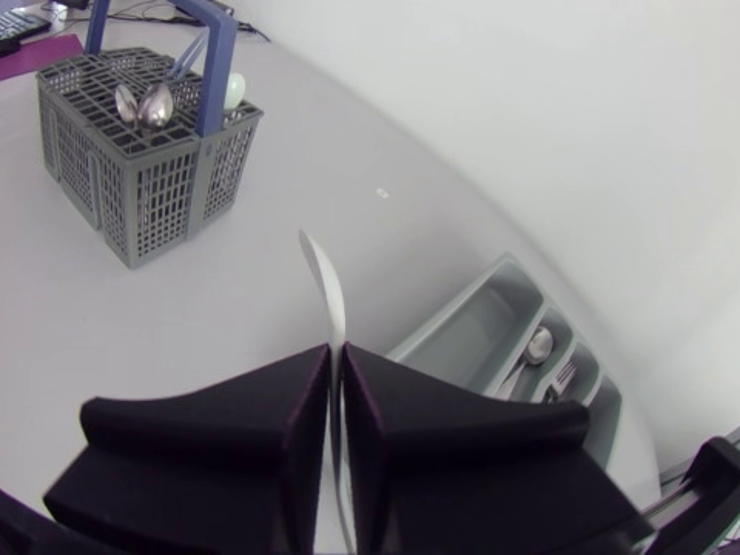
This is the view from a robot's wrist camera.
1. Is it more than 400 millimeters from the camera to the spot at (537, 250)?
yep
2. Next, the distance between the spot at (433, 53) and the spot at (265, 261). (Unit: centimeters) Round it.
Roughly 60 centimeters in a straight line.
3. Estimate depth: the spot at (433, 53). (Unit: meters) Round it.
Roughly 0.63 meters.
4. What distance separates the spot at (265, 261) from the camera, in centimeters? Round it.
Maybe 34 centimeters.
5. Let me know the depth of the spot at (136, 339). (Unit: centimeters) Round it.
Around 22 centimeters.
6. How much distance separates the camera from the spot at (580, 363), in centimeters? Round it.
41 centimeters, roughly.
